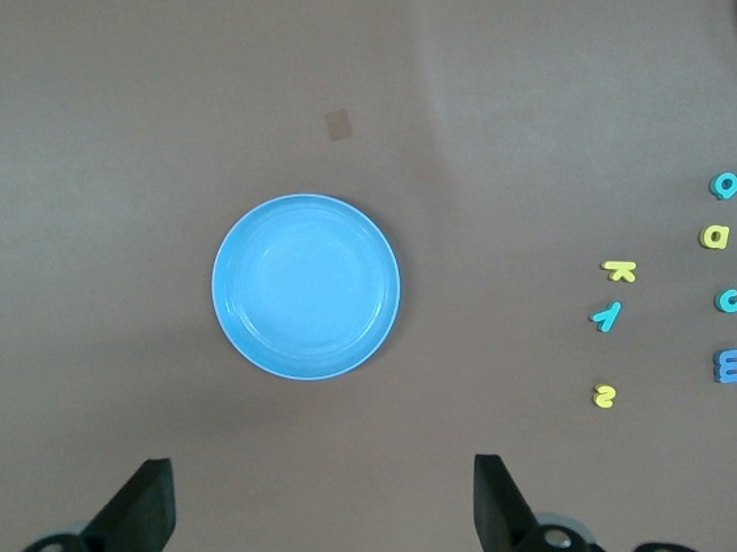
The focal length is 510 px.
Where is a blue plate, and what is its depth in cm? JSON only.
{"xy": [307, 287], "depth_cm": 55.3}
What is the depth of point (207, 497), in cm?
58.9
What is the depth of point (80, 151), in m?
0.546
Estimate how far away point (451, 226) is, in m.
0.547
